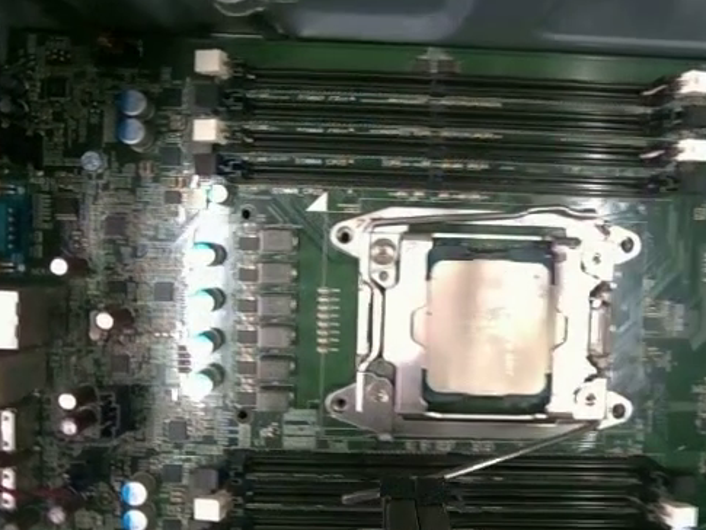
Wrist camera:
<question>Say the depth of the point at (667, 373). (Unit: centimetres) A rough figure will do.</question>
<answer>19cm</answer>
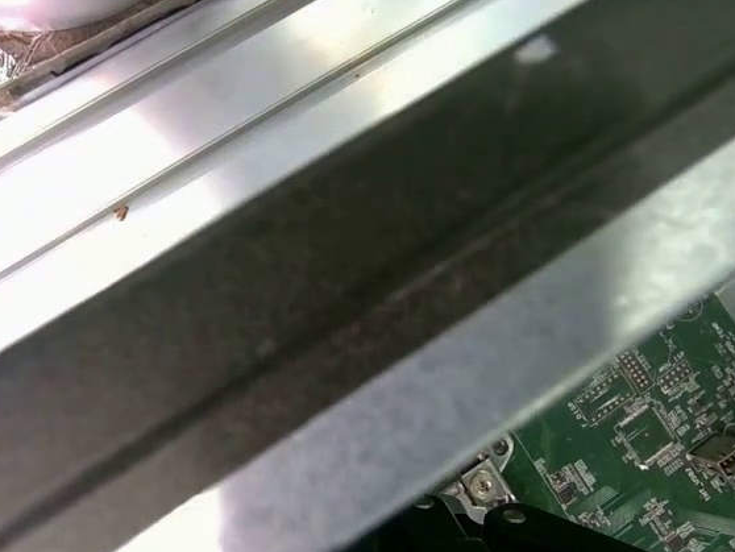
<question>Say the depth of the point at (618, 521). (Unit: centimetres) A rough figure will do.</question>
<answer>18cm</answer>
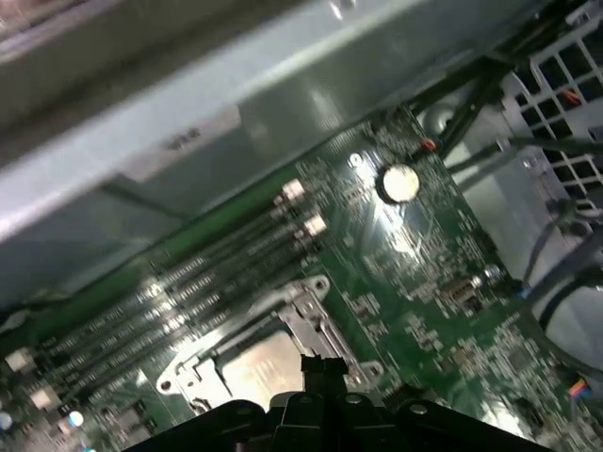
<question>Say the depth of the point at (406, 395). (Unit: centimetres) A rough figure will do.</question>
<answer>20cm</answer>
